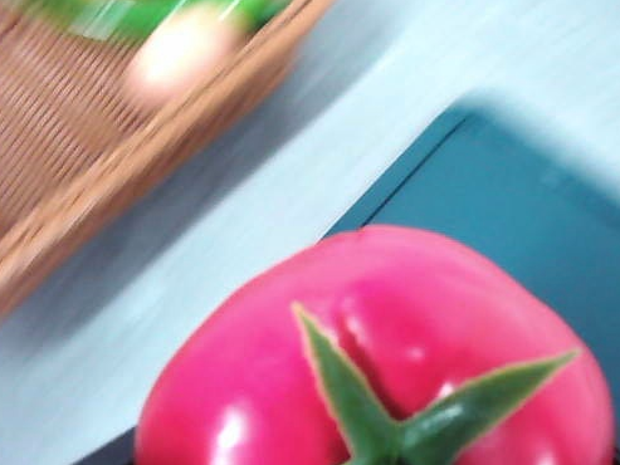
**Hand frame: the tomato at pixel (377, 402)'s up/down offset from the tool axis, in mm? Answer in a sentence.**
According to the wrist camera, the tomato at pixel (377, 402) sits relative to the claw's center line at 26 millimetres up.

